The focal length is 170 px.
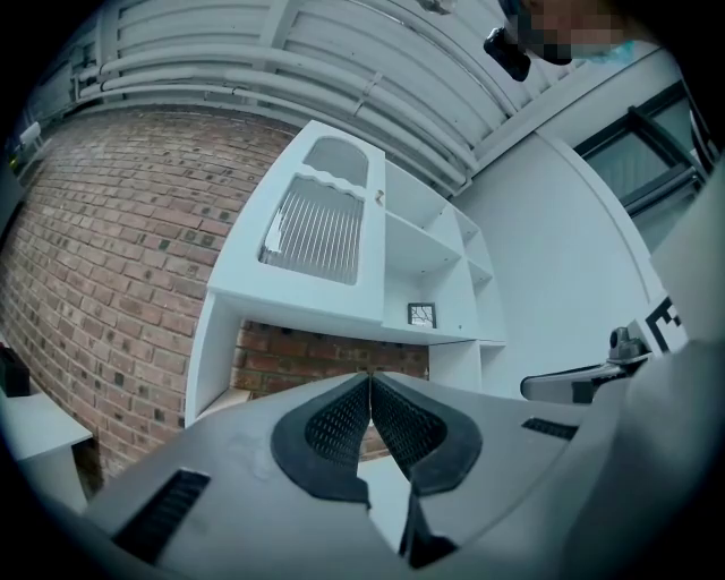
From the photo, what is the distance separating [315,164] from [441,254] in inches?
20.34

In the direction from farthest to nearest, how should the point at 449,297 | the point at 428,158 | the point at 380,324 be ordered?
the point at 428,158, the point at 449,297, the point at 380,324

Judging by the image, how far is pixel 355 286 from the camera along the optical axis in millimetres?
311

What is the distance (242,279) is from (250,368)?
1.156ft

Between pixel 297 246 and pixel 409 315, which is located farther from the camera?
pixel 409 315

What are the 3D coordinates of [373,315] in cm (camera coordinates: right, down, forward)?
(1.4, 4.9, 30.9)

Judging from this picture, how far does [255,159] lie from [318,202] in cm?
68.2

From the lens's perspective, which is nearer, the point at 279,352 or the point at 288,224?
the point at 288,224

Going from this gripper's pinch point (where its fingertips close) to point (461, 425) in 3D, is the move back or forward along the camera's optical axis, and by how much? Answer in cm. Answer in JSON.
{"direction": "back", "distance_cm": 6.7}

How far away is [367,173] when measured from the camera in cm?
45.6

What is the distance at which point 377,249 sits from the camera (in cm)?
36.5

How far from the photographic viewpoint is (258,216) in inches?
10.21

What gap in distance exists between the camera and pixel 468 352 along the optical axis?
1.672ft

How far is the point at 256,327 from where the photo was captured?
1.525 ft

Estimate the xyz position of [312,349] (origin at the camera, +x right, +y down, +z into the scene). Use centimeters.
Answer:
(-17.5, 19.9, 52.7)

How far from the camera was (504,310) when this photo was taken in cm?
91.6

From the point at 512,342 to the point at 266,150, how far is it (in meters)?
1.760

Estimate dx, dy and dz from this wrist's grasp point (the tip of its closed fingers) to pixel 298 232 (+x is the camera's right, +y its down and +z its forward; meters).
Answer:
(-0.134, -0.159, 0.190)

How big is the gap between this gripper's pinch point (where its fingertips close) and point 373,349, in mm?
555

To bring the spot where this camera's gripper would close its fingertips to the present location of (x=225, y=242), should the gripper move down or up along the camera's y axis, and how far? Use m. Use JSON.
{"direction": "up", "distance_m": 0.126}

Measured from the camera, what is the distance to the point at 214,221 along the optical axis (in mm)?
477

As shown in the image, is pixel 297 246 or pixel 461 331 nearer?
pixel 297 246

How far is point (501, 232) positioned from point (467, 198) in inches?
20.81

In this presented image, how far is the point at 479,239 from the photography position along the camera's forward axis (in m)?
0.842

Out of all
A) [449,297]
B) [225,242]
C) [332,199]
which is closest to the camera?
[225,242]

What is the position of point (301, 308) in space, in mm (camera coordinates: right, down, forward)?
(-101, 32, 261)

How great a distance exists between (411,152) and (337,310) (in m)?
1.352
